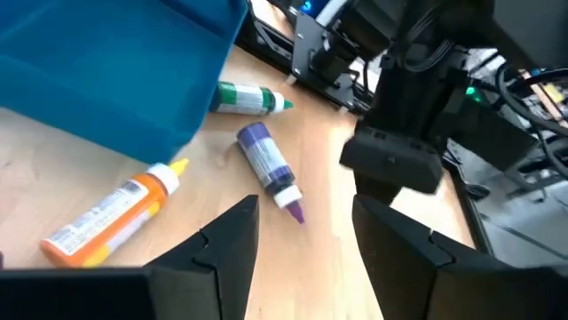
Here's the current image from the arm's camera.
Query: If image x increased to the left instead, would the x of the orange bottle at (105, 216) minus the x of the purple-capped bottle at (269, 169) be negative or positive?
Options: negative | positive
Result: positive
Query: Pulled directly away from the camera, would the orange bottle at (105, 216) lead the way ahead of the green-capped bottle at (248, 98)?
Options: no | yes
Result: no
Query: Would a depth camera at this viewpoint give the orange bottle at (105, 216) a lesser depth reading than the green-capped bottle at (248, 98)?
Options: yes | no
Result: yes
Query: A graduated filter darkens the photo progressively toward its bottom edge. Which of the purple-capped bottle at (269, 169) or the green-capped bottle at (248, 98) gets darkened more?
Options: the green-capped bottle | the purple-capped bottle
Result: the purple-capped bottle
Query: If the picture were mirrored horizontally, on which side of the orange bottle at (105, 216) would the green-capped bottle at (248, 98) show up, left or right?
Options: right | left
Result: left
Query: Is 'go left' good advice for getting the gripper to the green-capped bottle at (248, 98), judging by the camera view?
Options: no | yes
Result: yes
